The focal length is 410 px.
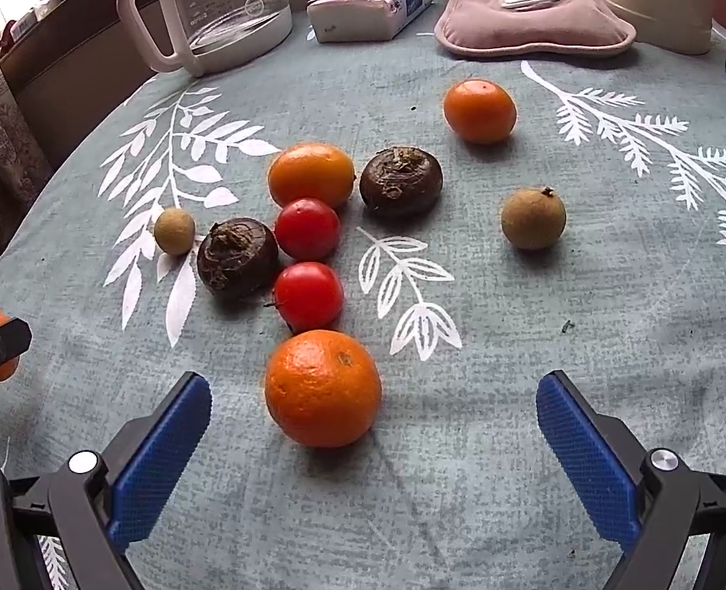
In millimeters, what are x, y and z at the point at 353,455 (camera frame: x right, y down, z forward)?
(-4, 55, 132)

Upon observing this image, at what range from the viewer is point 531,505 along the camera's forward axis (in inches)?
4.19

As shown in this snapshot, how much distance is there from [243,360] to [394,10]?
342 millimetres

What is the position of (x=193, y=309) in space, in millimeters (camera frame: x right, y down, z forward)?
(-85, 8, 193)

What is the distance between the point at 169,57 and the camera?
1.228 feet

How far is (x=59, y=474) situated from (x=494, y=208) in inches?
7.58

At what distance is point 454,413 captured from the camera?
13.5cm

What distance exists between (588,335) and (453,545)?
89mm

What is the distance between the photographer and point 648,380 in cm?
11.8

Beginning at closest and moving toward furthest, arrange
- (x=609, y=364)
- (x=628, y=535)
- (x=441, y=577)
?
(x=628, y=535), (x=441, y=577), (x=609, y=364)

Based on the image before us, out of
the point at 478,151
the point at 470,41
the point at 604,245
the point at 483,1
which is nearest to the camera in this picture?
the point at 604,245

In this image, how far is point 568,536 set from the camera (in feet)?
0.32

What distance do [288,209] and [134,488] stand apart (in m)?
0.14

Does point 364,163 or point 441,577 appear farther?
point 364,163

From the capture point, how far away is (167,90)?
0.41m

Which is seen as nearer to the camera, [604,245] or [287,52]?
[604,245]

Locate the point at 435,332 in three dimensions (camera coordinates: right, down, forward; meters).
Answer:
(0.028, 0.015, 0.156)

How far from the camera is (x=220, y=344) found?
0.18 m

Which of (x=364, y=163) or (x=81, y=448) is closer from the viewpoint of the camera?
(x=81, y=448)

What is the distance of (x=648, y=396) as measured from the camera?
4.54 inches

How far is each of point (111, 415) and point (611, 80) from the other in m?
0.37

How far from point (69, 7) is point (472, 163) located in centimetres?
86.4

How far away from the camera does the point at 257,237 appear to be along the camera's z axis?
185 millimetres
